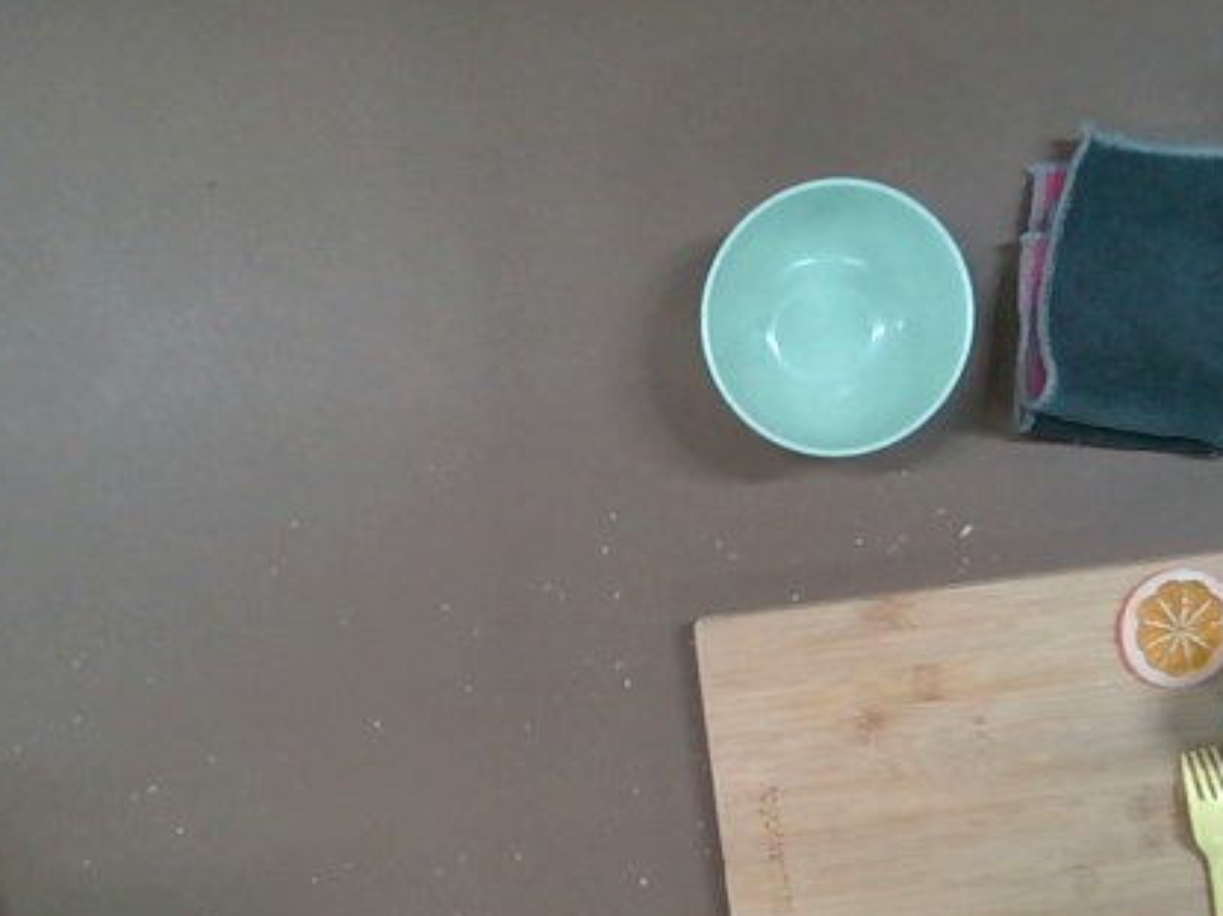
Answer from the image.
Measure the width of the pale green bowl seen at 838,287 from the image. In millimeters, please. No need to be exact. Number only.
119
the depth at the wooden cutting board seen at 956,823? In millimeters, please. No need to be exact. Number only.
571
